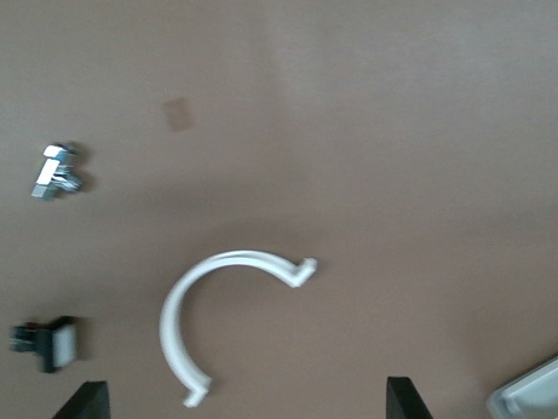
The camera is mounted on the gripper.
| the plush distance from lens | no plush visible |
